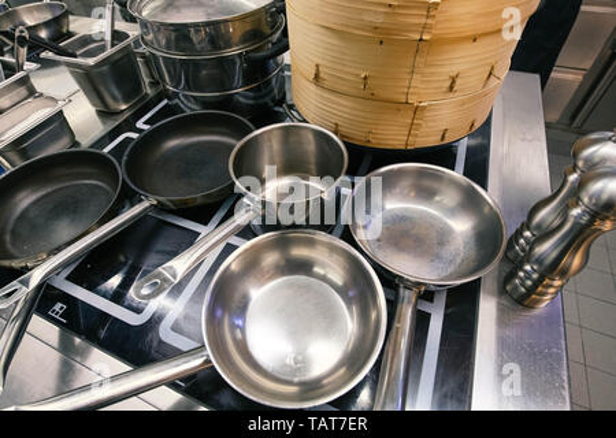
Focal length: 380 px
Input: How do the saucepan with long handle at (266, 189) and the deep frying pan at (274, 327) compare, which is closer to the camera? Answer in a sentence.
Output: In this photo, of the saucepan with long handle at (266, 189) and the deep frying pan at (274, 327), the one closer to the camera is the deep frying pan.
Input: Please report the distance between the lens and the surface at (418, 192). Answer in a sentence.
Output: Relative to the camera, the surface at (418, 192) sits at a depth of 50 centimetres.
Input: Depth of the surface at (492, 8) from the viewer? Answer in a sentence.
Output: The estimated depth of the surface at (492, 8) from the camera is 35 centimetres.
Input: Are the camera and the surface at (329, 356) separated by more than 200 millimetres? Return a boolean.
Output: True
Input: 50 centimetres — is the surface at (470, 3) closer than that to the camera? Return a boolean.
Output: True
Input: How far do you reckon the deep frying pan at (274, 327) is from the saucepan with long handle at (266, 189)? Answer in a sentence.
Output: distance from the deep frying pan at (274, 327) to the saucepan with long handle at (266, 189) is roughly 22 centimetres
